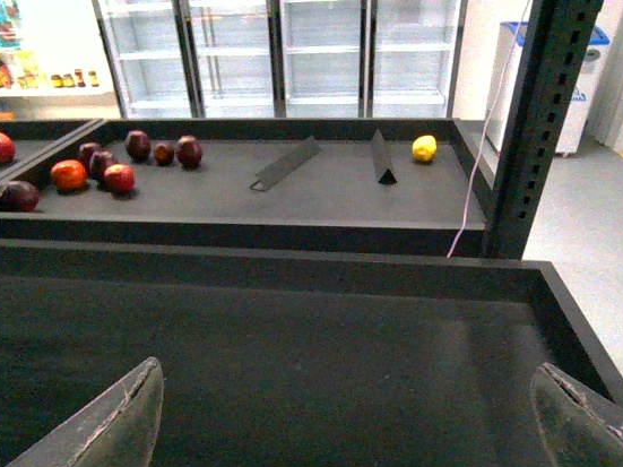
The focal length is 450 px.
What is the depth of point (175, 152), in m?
1.451
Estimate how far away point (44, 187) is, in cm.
127.2
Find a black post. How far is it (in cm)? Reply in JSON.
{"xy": [560, 23], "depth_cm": 57.0}
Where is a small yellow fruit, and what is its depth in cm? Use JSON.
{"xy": [424, 146], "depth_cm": 133.6}
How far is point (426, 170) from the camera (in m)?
1.301
